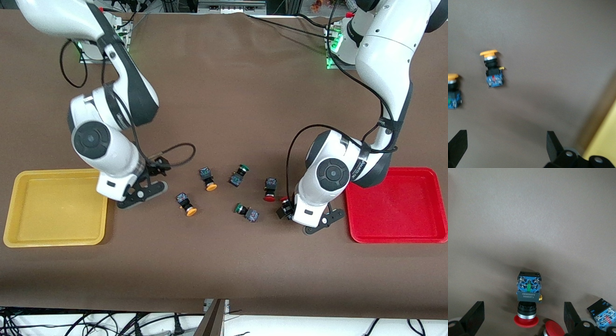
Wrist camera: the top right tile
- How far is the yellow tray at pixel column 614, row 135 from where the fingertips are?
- 29.0 cm.
